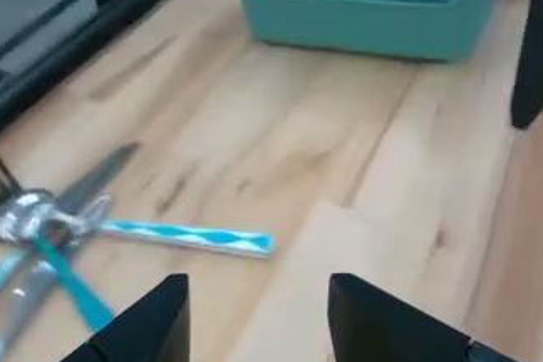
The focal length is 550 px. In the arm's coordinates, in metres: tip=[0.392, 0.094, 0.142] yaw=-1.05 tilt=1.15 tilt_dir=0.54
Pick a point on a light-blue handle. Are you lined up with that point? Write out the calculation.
Light-blue handle: pixel (218, 240)
Going straight down, the gripper lands: below the image
Error right in the image: about -0.013 m
Error up in the image: about 0.136 m
Image right, in the arm's axes = (cos(yaw), sin(yaw)) = (cos(-1.05), sin(-1.05)) = (0.498, -0.867)
Image up, in the arm's axes = (-sin(yaw), cos(yaw)) = (0.867, 0.498)
Move = error right * image right + error up * image up = -0.013 * (0.498, -0.867) + 0.136 * (0.867, 0.498) = (0.111, 0.079) m
Goal = tip + move = (0.392, 0.094) + (0.111, 0.079) = (0.503, 0.173) m
Length of the move = sqrt(0.111^2 + 0.079^2) = 0.136 m
Lined up (within 0.02 m)? 0.136 >= 0.02, so no
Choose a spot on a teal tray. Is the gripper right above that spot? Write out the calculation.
Teal tray: pixel (364, 24)
Going straight down, the gripper lands: below the image
Error right in the image: about 0.097 m
Error up in the image: about 0.312 m
Image right, in the arm's axes = (cos(yaw), sin(yaw)) = (cos(-1.05), sin(-1.05)) = (0.498, -0.867)
Image up, in the arm's axes = (-sin(yaw), cos(yaw)) = (0.867, 0.498)
Move = error right * image right + error up * image up = 0.097 * (0.498, -0.867) + 0.312 * (0.867, 0.498) = (0.319, 0.071) m
Goal = tip + move = (0.392, 0.094) + (0.319, 0.071) = (0.711, 0.165) m
Length of the move = sqrt(0.319^2 + 0.071^2) = 0.327 m
Lined up (within 0.02 m)? 0.327 >= 0.02, so no
